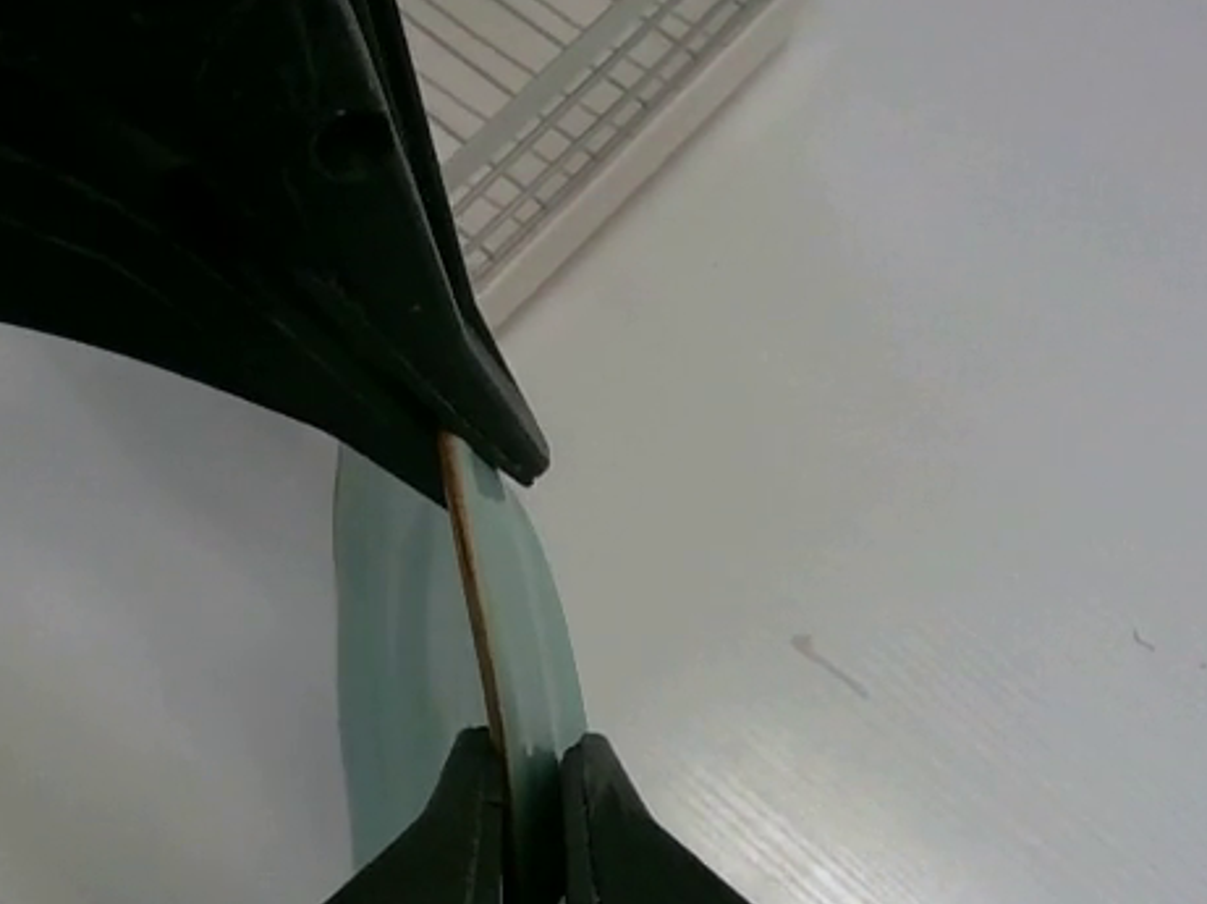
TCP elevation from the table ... 0.249 meters
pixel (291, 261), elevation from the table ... 0.297 meters
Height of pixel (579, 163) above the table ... 0.045 meters
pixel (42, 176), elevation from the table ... 0.319 meters
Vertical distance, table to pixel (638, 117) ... 0.046 meters
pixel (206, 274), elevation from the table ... 0.301 meters
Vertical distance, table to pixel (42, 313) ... 0.306 meters
